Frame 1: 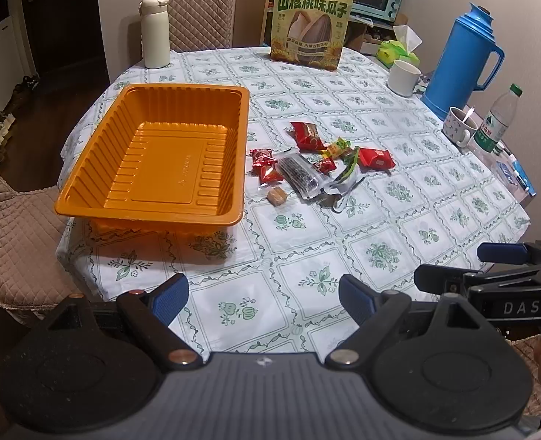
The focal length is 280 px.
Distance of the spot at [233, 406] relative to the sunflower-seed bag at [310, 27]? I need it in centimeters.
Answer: 73.1 centimeters
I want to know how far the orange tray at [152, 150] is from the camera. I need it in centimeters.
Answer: 39.0 centimeters
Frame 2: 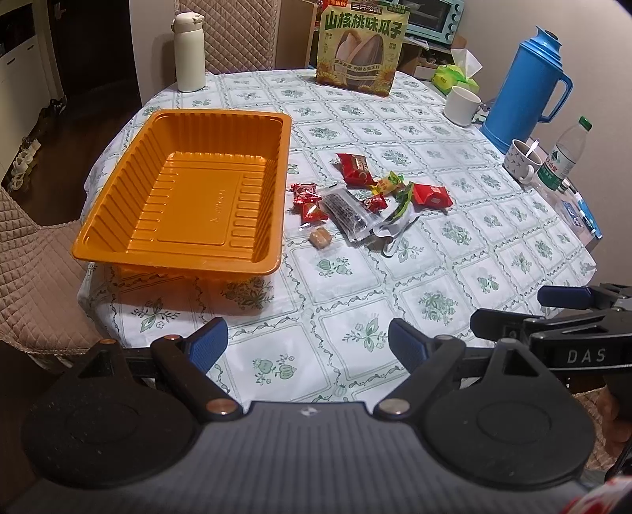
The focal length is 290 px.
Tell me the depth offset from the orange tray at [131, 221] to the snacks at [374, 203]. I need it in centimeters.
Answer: 6.6 centimeters
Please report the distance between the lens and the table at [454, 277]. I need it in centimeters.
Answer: 34.6 centimeters
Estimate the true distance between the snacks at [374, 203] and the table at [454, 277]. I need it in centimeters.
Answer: 14.4 centimeters
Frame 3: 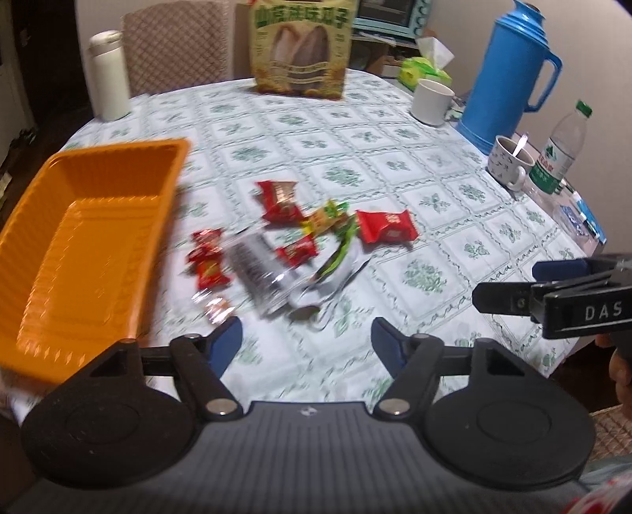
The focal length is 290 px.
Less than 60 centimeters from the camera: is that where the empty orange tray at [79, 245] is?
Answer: yes
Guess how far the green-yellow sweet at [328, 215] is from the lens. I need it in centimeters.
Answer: 30.7 centimeters
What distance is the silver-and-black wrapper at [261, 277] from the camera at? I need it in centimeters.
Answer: 25.1 centimeters
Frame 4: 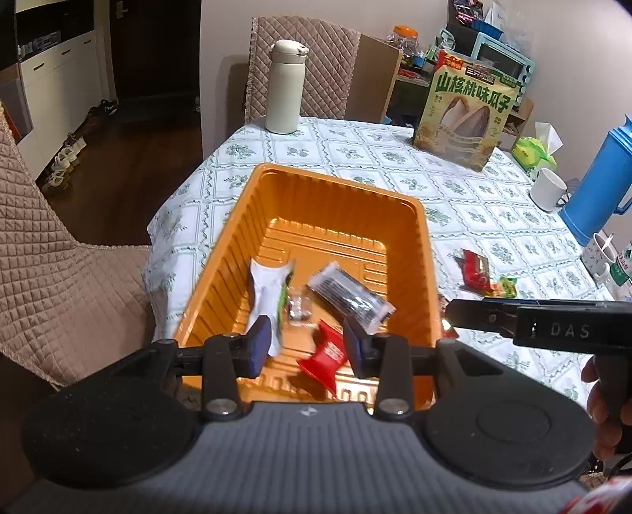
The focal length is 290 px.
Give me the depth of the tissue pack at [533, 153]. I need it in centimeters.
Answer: 66.4 centimeters
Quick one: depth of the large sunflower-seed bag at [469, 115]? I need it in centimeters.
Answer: 50.5 centimeters
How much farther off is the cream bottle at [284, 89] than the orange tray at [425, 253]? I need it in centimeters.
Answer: 18.9 centimeters
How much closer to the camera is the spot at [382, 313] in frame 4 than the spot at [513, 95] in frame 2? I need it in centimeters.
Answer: 21.5 centimeters
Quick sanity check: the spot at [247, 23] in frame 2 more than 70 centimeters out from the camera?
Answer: yes
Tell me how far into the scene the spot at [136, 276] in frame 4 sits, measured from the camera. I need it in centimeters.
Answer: 65.3 centimeters
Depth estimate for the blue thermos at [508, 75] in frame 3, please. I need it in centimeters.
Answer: 39.4 centimeters
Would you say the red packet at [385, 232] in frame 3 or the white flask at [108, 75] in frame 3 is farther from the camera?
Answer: the white flask
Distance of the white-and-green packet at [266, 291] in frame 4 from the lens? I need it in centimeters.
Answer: 28.2 centimeters
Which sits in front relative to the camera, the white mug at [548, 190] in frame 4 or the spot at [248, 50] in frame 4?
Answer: the white mug at [548, 190] in frame 4
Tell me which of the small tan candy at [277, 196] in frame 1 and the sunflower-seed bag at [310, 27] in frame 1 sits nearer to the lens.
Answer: the small tan candy
